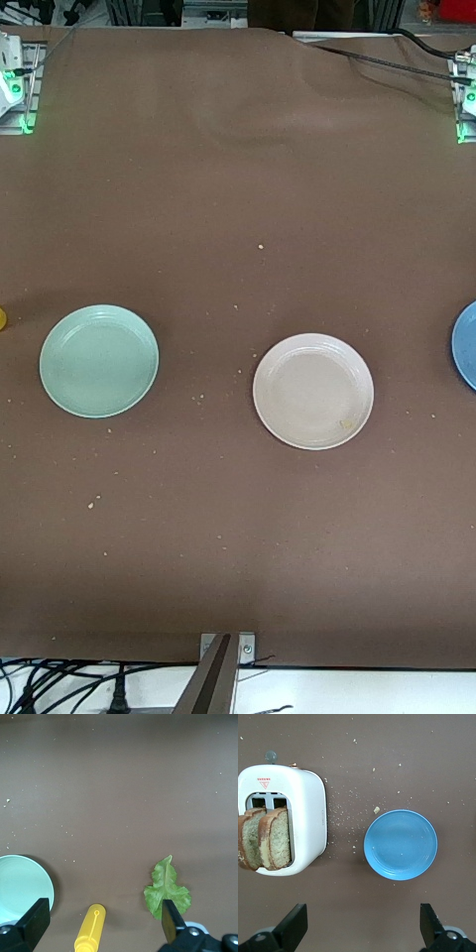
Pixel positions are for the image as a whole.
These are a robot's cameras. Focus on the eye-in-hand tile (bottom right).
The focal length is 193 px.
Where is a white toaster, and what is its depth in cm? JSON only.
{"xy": [308, 813], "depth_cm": 38.9}
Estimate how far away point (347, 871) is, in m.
0.564
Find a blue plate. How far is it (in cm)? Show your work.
Position in the image: (401, 844)
Endpoints: (363, 845), (437, 845)
Apparent size = 437 - 363 = 74 px
Real size ≈ 20.0 cm
Depth = focal length × real size / apparent size = 193 × 20.0 / 74 = 52.2 cm
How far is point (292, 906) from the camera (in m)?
0.592
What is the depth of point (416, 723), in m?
0.474
